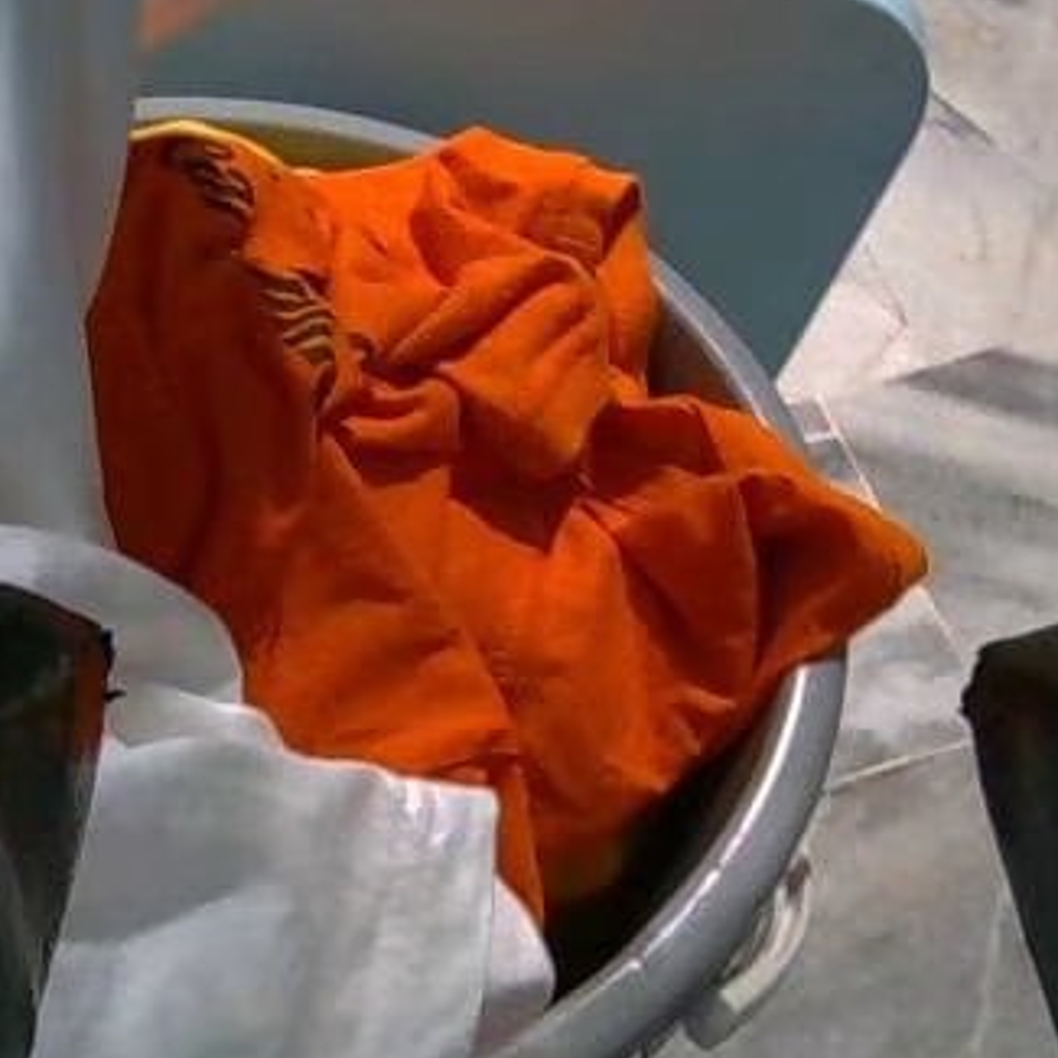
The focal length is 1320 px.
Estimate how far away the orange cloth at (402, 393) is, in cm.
30.4
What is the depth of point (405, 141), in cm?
40.1
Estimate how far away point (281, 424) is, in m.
0.282
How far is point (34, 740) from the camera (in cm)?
8.6
